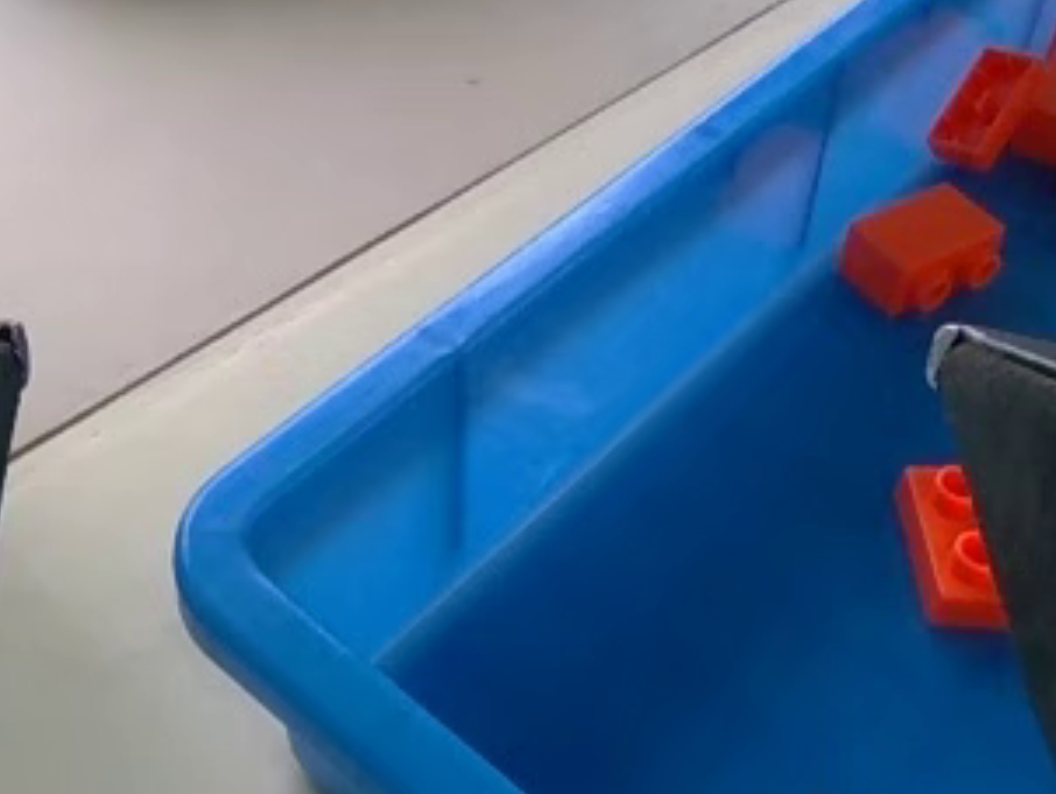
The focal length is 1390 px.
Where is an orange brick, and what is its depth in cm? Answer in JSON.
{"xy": [942, 526], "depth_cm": 25.2}
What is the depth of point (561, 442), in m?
0.262
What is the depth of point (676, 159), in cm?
25.3
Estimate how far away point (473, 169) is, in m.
0.352
